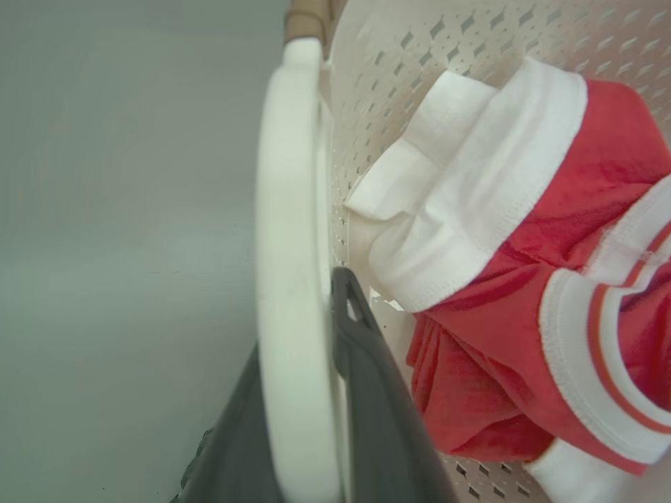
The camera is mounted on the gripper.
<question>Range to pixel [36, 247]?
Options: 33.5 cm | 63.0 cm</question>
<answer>33.5 cm</answer>
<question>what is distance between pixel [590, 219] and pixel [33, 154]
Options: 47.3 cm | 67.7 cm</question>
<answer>47.3 cm</answer>
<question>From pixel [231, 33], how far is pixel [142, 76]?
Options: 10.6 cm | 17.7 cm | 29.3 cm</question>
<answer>10.6 cm</answer>
